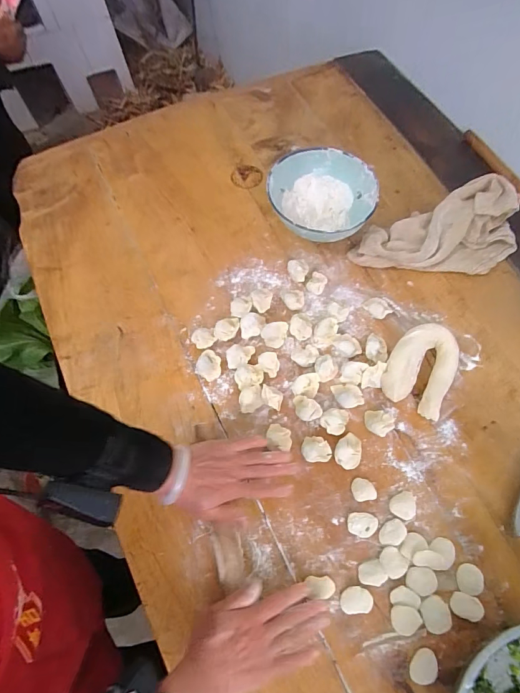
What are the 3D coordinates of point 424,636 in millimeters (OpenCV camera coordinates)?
(199, 354, 381)

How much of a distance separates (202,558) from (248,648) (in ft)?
0.415

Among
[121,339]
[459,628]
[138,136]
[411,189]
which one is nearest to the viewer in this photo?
[459,628]

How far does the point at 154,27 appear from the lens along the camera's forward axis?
1.972 meters

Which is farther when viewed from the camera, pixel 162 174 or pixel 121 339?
pixel 162 174

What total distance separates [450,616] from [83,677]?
1.571 ft

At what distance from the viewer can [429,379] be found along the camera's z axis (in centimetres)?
53.0

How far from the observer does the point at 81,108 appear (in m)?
1.909

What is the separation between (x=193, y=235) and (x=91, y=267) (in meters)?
0.178

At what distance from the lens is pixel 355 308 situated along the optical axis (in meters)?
0.616

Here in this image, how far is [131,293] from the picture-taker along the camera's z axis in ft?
2.228

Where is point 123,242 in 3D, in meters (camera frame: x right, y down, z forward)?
(-0.223, -0.166, 0.729)

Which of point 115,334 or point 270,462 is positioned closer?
point 270,462

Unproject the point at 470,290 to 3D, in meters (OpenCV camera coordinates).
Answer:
(0.358, -0.091, 0.613)

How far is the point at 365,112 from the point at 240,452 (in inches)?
29.92

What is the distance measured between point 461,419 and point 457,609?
25.6 centimetres

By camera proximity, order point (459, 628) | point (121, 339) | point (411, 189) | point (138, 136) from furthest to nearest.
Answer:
1. point (138, 136)
2. point (411, 189)
3. point (121, 339)
4. point (459, 628)

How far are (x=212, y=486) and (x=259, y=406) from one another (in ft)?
0.470

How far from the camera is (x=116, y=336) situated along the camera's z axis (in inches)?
25.44

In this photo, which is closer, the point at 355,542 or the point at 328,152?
the point at 355,542

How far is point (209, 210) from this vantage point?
737 mm

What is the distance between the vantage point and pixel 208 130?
0.824 metres

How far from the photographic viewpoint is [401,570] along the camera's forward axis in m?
0.415
